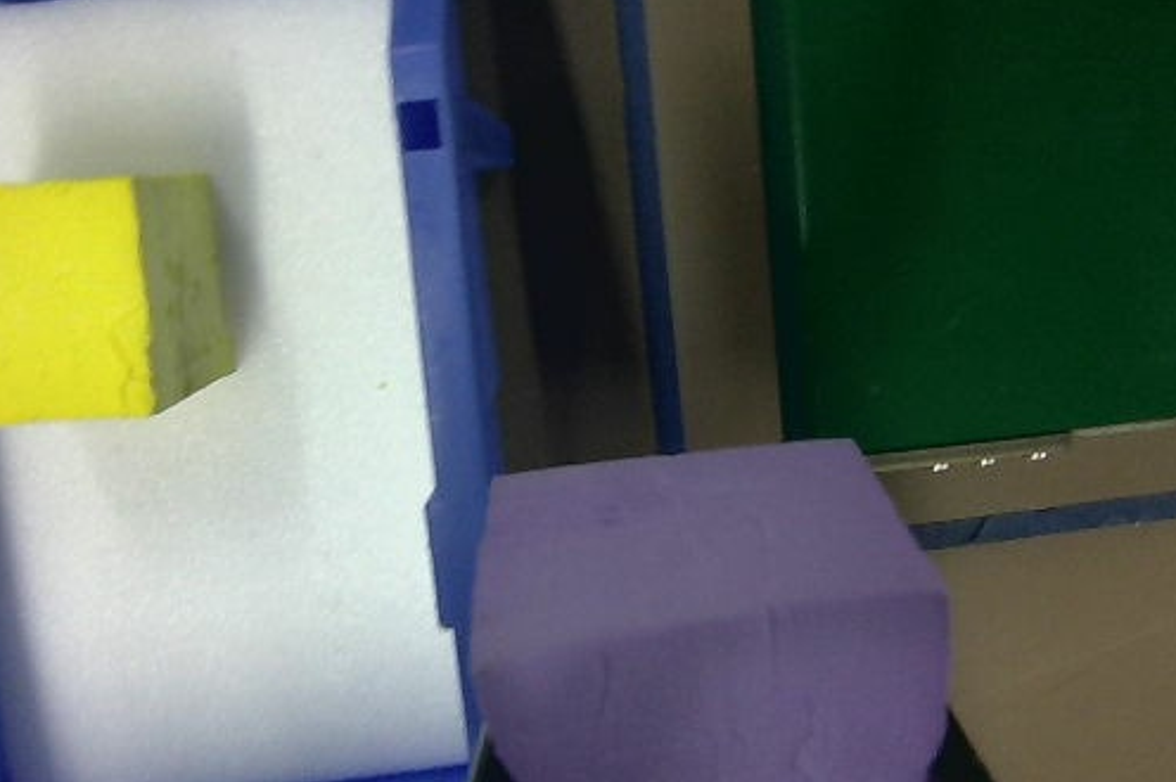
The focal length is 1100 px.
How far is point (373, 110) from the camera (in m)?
0.34
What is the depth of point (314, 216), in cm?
34.1
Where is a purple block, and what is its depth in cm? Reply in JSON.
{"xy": [710, 686], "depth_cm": 12.0}
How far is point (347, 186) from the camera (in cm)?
33.9
